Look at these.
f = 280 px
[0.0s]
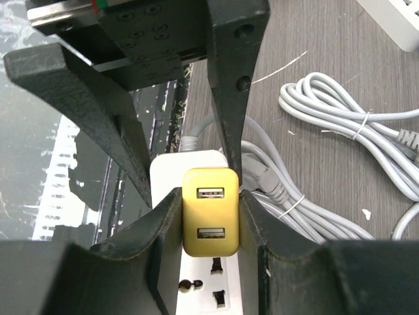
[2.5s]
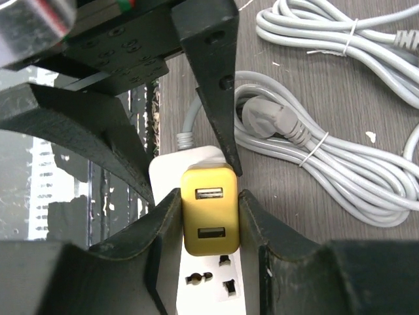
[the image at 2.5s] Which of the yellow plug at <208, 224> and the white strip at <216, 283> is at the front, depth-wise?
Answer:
yellow plug
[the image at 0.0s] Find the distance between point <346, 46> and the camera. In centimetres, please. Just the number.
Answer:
30.9
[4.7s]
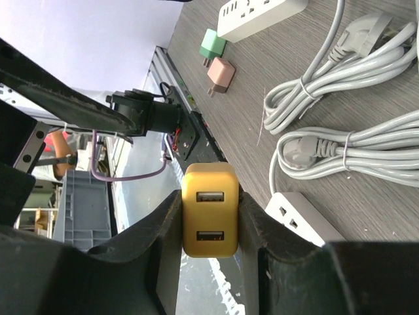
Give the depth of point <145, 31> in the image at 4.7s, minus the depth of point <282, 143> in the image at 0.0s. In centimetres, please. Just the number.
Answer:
47.9
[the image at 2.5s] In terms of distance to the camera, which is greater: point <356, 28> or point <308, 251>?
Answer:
point <356, 28>
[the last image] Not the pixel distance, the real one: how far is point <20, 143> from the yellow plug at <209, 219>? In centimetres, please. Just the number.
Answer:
16.3
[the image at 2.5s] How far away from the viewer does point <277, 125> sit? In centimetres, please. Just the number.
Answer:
20.8
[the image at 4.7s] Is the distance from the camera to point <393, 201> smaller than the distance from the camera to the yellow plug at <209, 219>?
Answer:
No.
